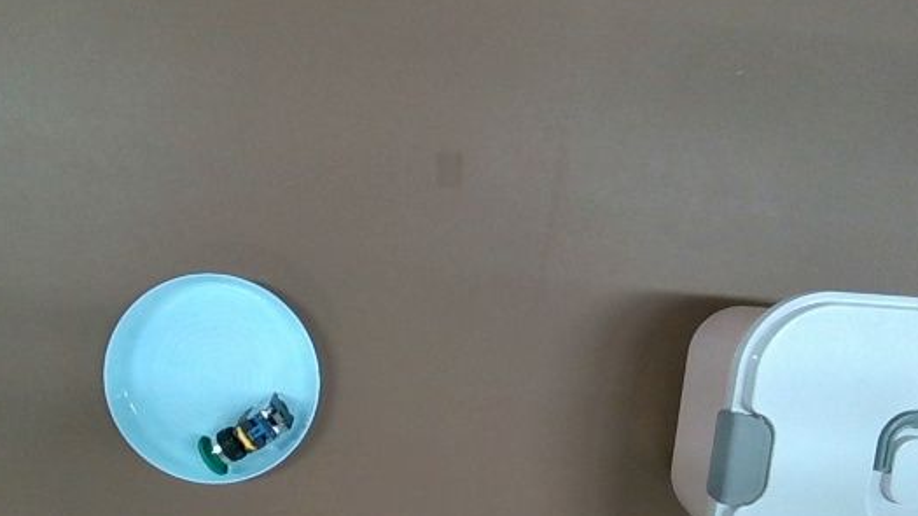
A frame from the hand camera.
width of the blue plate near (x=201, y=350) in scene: 18.6 cm
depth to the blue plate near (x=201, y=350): 59.3 cm
